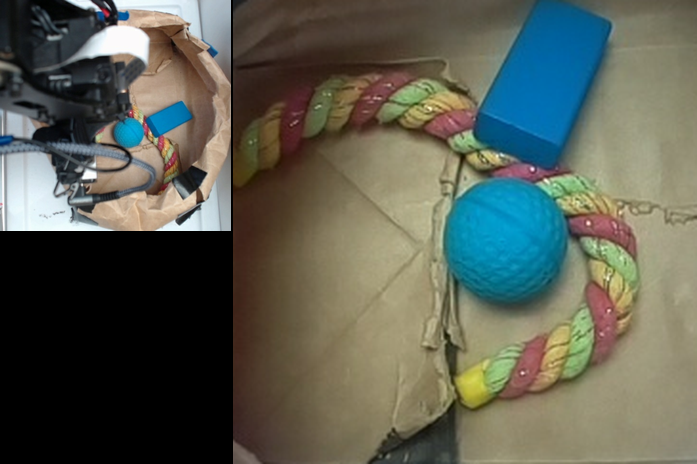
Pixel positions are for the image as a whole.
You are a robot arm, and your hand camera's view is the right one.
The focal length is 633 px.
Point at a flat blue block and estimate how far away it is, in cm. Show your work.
Location: (541, 81)
Opposite edges: (505, 63), (585, 98)
Apparent span = √((585 − 505)² + (98 − 63)²) = 87 px
Real span ≈ 3.0 cm
Depth = focal length × real span / apparent span = 633 × 3.0 / 87 = 21.8 cm
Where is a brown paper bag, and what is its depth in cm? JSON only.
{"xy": [348, 357], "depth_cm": 23.0}
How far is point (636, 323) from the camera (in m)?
0.222
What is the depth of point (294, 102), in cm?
22.5
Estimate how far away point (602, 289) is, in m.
0.211
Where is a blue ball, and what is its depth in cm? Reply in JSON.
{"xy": [506, 239], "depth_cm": 19.1}
